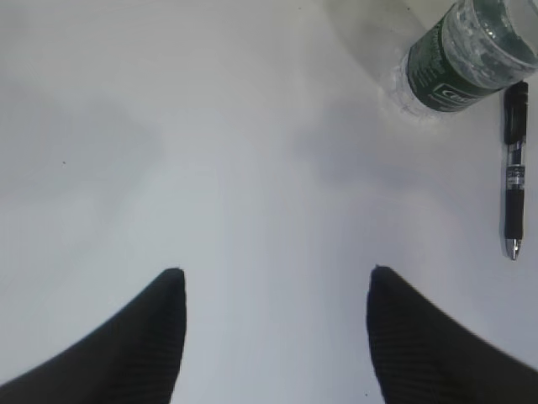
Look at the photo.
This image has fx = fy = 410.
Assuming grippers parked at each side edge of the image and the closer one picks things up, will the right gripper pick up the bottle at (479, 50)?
yes

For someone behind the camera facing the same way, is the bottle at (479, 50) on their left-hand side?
no

